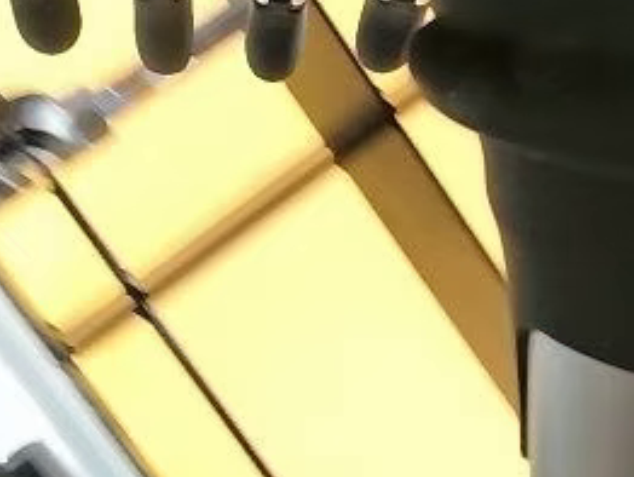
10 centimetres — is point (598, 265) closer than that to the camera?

yep

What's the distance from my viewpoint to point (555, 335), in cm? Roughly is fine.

Around 8 centimetres.

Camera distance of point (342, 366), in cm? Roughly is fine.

Roughly 71 centimetres from the viewpoint.

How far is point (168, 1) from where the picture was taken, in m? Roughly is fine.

About 0.18 metres.

